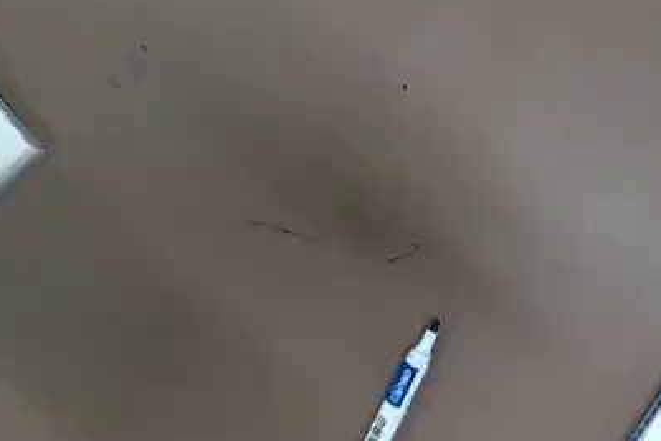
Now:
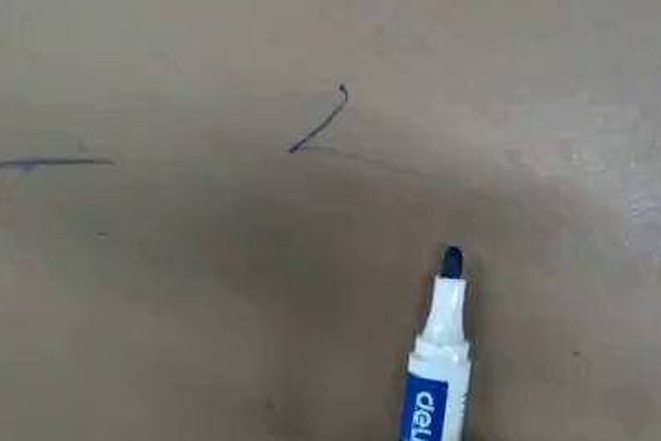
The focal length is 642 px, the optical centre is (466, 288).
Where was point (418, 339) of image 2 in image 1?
[412, 349]
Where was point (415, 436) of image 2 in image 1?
[399, 384]
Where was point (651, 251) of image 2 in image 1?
[511, 345]
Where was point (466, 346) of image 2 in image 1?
[430, 357]
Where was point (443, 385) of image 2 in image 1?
[416, 369]
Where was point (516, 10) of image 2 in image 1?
[490, 241]
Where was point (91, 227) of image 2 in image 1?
[300, 263]
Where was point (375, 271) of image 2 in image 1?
[405, 317]
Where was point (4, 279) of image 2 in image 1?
[258, 270]
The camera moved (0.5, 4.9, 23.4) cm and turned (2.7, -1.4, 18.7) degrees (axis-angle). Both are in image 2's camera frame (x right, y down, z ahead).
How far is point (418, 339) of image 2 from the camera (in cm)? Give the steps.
In image 1: (412, 349)
Lens distortion: small
Corrected for the turn = (412, 349) rotated by (-2.7, 1.4, -18.7) degrees = (455, 391)
Disparity in y = 391 - 339 = 52 px
Pixels from centre = 391 - 288 = 103 px
Depth = (focal length · move down - pixels from centre · move ahead) / disparity = (642 · 4.9 - 103 · 23.4) / 52 = (3145.8 - 2410.2) / 52 = 735.6 / 52 = 14.1 cm
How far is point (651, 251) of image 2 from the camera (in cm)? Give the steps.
In image 1: (511, 345)
Lens distortion: small
Corrected for the turn = (511, 345) rotated by (-2.7, 1.4, -18.7) degrees = (548, 355)
Disparity in y = 355 - 251 = 104 px
Pixels from centre = 355 - 288 = 67 px
Depth = (focal length · move down - pixels from centre · move ahead) / disparity = (642 · 4.9 - 67 · 23.4) / 104 = (3145.8 - 1567.8) / 104 = 1578 / 104 = 15.2 cm
